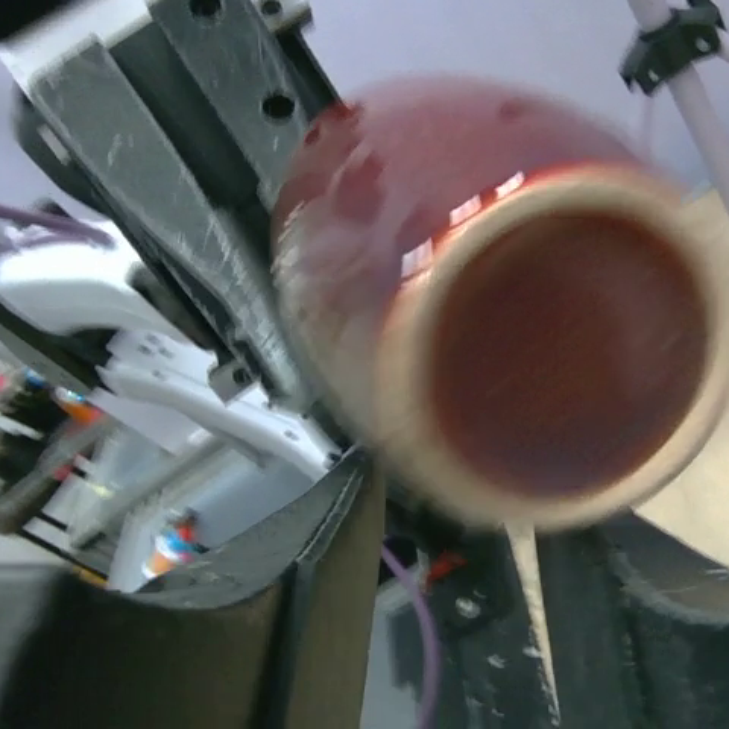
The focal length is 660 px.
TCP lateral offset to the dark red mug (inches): right: 0.4
